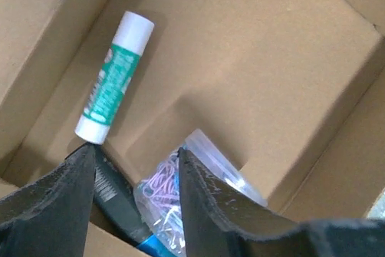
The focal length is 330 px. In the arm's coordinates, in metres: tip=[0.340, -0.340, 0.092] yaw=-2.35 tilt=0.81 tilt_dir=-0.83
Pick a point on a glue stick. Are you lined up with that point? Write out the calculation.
Glue stick: pixel (114, 77)
Spot straight below the gripper: (135, 133)
Error right in the image ≈ -0.013 m
Error up in the image ≈ 0.036 m
Image right, in the arm's axes = (cos(yaw), sin(yaw)) = (cos(-2.35), sin(-2.35)) = (-0.703, -0.711)
Image up, in the arm's axes = (-sin(yaw), cos(yaw)) = (0.711, -0.703)
Move = error right × image right + error up × image up = -0.013 × (-0.703, -0.711) + 0.036 × (0.711, -0.703) = (0.035, -0.016) m
Goal = tip + move = (0.340, -0.340) + (0.035, -0.016) = (0.375, -0.356) m
Distance to move = √(0.035² + (-0.016)²) = 0.038 m
Lined up (within 0.02 m)? 0.038 ≥ 0.02, so no
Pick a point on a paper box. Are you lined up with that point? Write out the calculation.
Paper box: pixel (255, 45)
Spot straight below the gripper: (135, 133)
Error right in the image ≈ 0.077 m
Error up in the image ≈ 0.060 m
Image right, in the arm's axes = (cos(yaw), sin(yaw)) = (cos(-2.35), sin(-2.35)) = (-0.703, -0.711)
Image up, in the arm's axes = (-sin(yaw), cos(yaw)) = (0.711, -0.703)
Move = error right × image right + error up × image up = 0.077 × (-0.703, -0.711) + 0.060 × (0.711, -0.703) = (-0.011, -0.097) m
Goal = tip + move = (0.340, -0.340) + (-0.011, -0.097) = (0.329, -0.437) m
Distance to move = √((-0.011)² + (-0.097)²) = 0.098 m
Lined up (within 0.02 m)? 0.098 ≥ 0.02, so no
